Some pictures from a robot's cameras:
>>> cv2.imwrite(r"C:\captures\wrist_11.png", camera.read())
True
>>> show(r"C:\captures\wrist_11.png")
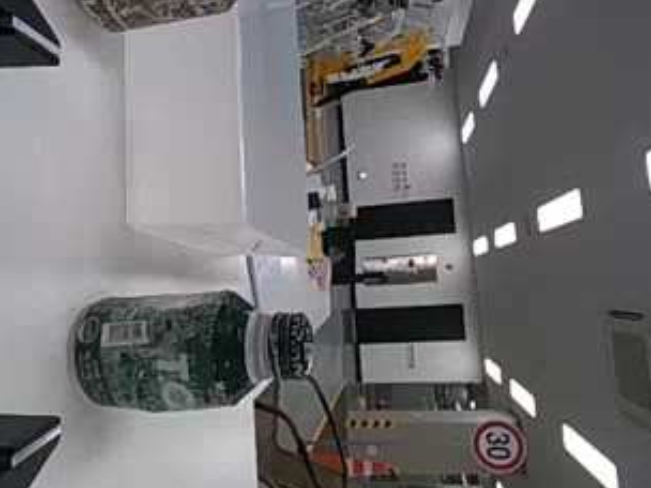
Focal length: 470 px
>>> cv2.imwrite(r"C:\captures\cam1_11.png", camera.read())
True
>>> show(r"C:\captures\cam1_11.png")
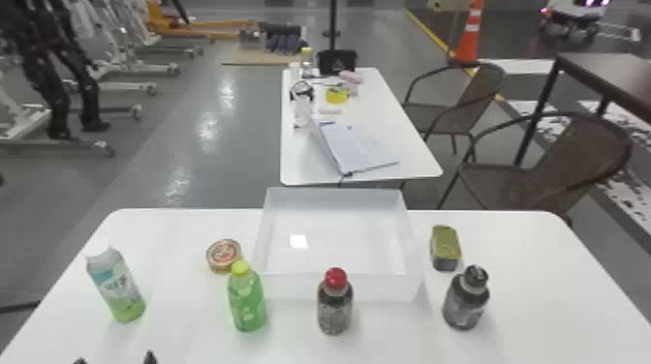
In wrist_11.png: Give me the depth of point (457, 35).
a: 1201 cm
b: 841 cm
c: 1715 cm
b
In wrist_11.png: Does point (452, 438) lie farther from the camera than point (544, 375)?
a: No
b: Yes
b
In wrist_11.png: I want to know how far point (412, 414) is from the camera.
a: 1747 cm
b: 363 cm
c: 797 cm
c
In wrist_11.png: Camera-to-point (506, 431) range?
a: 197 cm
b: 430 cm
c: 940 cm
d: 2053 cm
b
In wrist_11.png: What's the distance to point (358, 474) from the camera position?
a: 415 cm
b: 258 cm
a
